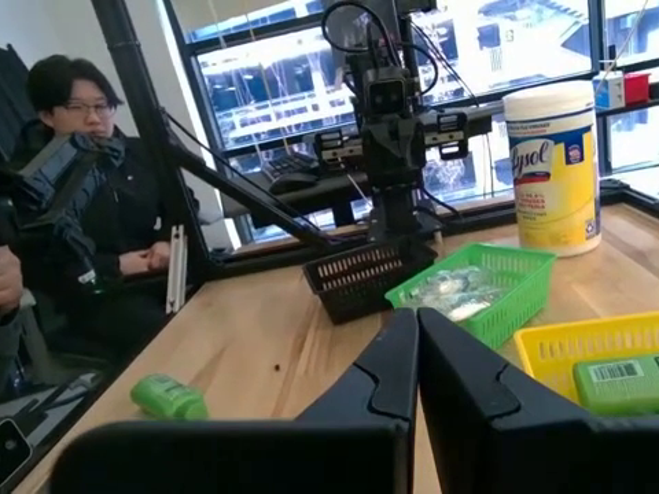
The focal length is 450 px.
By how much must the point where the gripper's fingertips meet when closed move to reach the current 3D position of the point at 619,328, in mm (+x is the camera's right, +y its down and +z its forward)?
(191, 42, 200)

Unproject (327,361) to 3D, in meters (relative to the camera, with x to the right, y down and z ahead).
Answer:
(-0.001, 0.118, 0.465)

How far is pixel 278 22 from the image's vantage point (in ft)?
10.845

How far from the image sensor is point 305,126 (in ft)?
11.427

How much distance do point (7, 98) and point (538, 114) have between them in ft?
9.186

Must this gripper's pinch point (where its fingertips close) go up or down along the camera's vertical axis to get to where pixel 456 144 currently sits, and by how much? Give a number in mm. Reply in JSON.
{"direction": "up", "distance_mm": 146}

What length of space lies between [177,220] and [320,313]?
0.345 meters

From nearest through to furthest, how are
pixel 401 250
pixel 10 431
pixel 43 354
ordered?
1. pixel 10 431
2. pixel 401 250
3. pixel 43 354

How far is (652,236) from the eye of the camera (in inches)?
21.27

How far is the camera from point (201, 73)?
137.04 inches

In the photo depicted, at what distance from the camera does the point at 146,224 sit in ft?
5.215

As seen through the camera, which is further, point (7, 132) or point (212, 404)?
point (7, 132)

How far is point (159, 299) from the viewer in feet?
2.763

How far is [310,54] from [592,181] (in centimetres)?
315.1

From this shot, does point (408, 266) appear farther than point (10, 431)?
Yes

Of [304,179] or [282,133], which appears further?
[282,133]

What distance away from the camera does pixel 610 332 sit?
309 mm

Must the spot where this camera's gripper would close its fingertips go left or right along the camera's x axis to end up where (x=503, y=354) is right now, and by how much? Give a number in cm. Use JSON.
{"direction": "right", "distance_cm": 13.7}

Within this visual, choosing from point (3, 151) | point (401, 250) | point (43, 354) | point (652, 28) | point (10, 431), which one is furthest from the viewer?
point (652, 28)

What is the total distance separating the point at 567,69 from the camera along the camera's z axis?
3.263 metres

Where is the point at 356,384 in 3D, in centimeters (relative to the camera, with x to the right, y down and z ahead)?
(0.4, 2.1, 6.7)

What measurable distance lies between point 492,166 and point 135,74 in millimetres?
2938

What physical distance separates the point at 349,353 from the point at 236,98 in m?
3.348

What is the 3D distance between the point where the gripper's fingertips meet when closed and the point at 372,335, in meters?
0.395

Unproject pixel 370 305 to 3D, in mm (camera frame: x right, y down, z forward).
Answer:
(50, 70, 537)

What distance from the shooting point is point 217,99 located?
351.8 cm
